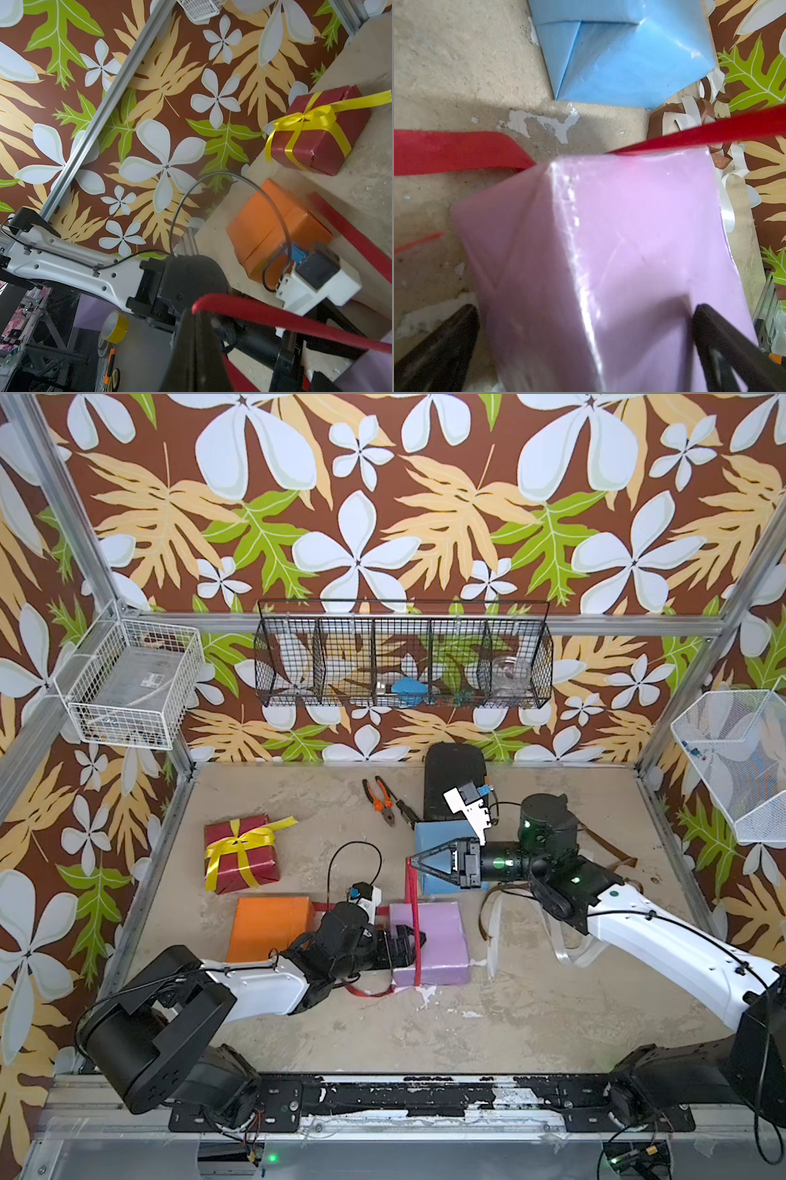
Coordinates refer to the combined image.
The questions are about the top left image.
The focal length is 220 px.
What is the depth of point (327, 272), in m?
0.199
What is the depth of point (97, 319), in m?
0.862
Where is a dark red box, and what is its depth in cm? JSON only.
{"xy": [321, 149], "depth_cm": 37.9}
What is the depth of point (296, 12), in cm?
56.9
